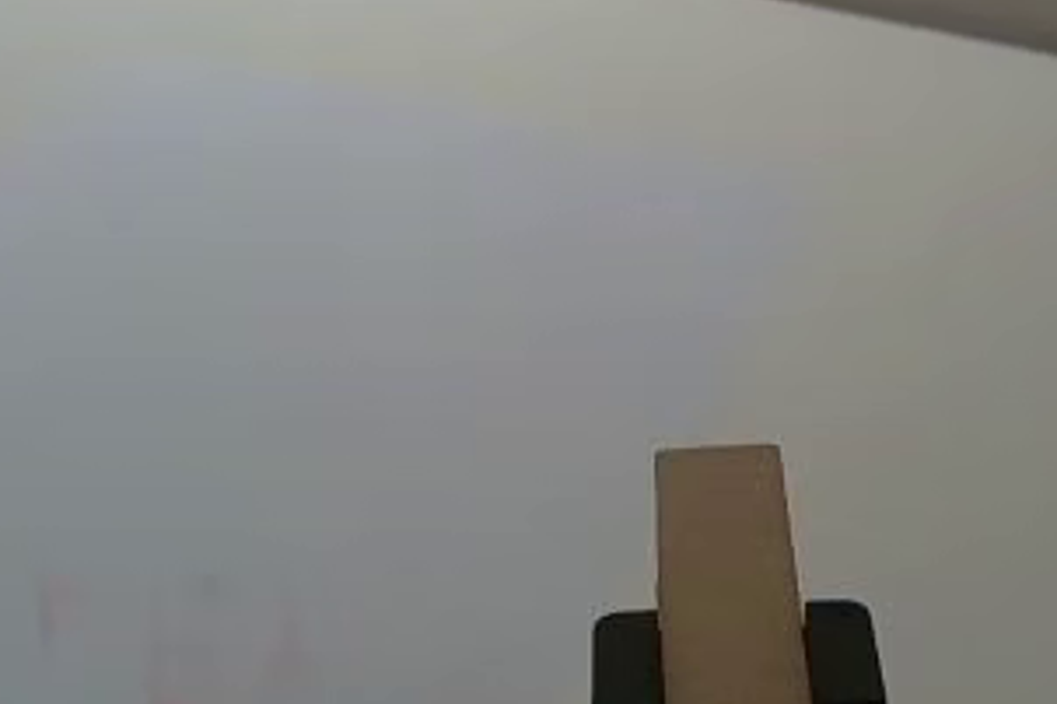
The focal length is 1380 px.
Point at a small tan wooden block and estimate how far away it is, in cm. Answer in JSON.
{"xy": [736, 663], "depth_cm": 16.2}
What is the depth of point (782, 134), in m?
0.400
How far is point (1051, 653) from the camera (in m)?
0.253
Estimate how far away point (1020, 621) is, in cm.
25.9
